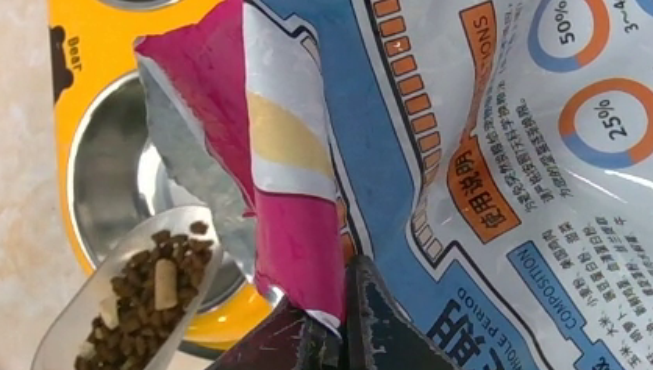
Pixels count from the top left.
**Question:** From the camera's point of view, which is nearer: the point at x=132, y=122 or the point at x=291, y=60? Reply in plain English.
**Answer:** The point at x=291, y=60 is nearer.

**Question:** Depth estimate for the point at x=224, y=367, please. No need to be exact. Reply in plain English.
**Answer:** Somewhere near 9 cm.

**Question:** So how far away from us is the point at x=317, y=327 in this picture? No need to be exact. Reply in plain English.
**Answer:** Around 10 cm.

**Question:** How far back from the lens is the point at x=82, y=77? No need to be exact. Reply in plain English.
**Answer:** Roughly 40 cm.

